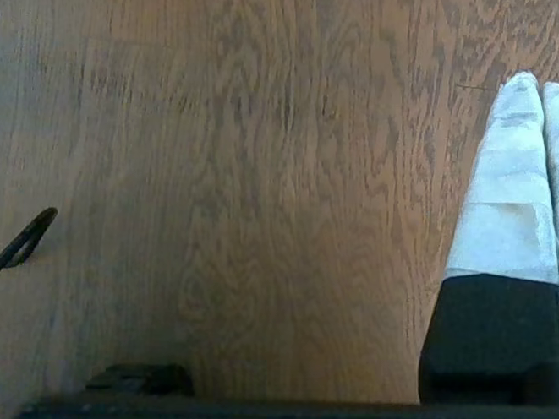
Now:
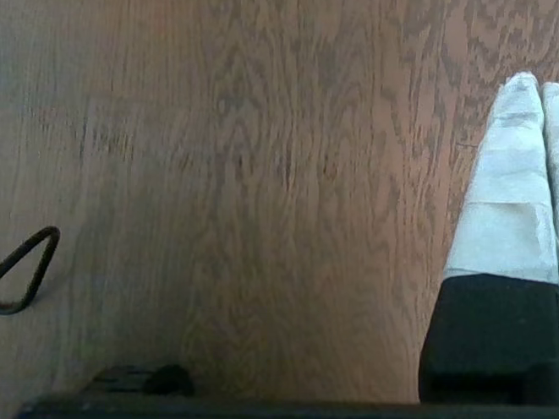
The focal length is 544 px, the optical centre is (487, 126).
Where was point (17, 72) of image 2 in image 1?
[15, 14]
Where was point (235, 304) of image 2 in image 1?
[234, 247]
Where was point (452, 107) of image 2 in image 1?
[450, 48]
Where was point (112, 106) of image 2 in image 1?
[110, 49]
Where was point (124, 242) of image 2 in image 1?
[123, 185]
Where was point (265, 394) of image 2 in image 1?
[264, 337]
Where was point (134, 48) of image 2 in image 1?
out of view
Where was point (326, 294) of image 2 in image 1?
[325, 237]
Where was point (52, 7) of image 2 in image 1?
out of view
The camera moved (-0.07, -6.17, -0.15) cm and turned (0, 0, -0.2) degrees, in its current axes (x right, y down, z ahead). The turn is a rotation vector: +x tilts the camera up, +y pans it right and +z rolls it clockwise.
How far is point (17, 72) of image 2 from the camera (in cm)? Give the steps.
Same point in image 1: (15, 14)
Lens distortion: too large to triangulate
Depth ≈ 56.1 cm
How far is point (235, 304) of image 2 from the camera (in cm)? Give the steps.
Same point in image 1: (234, 247)
Lens distortion: small
Corrected for the turn = (234, 247) rotated by (0, 0, 0.2) degrees = (234, 246)
Parallax in y = 246 - 304 = -58 px
Pixels from centre = 246 - 126 = 120 px
Depth = (focal length × move down - pixels from centre × move ahead) / parallax = (544 × (-6.17) - 120 × (-0.15)) / (-58) = (-3356.48 - (-18)) / (-58) = -3338.48 / (-58) = 57.6 cm
